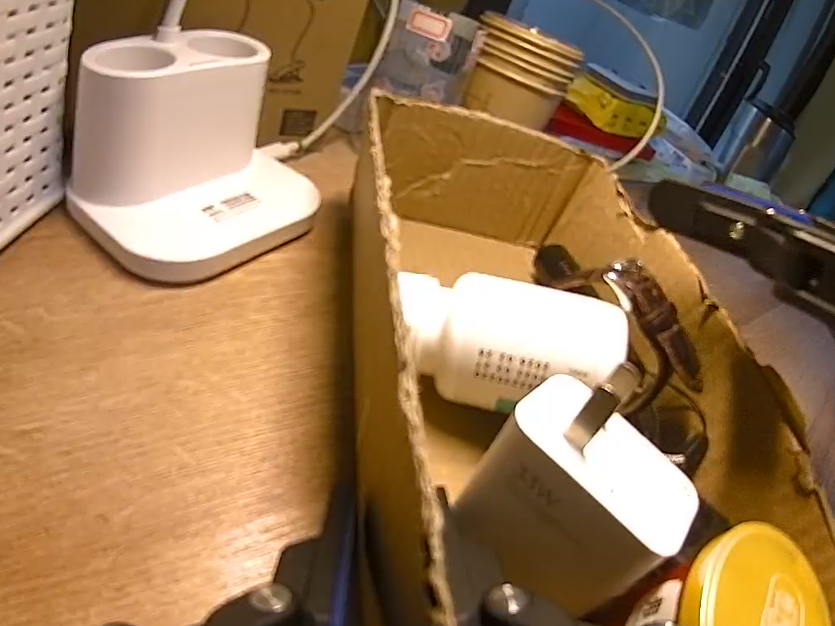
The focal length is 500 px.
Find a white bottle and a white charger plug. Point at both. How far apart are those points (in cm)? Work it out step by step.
White bottle: pixel (517, 340), depth ≈ 14.1 cm
White charger plug: pixel (582, 497), depth ≈ 9.5 cm
Difference in the image plane ≈ 3.5 cm
Depth difference = 14.1 − 9.5 = 4.6 cm
Straight-line distance = √(difference in the image plane² + depth difference²) = √(3.5² + 4.6²) = 5.8 cm
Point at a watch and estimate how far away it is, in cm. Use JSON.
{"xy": [652, 308], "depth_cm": 14.5}
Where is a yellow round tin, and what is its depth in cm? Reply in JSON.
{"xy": [759, 624], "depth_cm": 7.1}
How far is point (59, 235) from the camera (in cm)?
18.0
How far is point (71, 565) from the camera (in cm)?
10.6
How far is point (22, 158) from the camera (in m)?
0.151
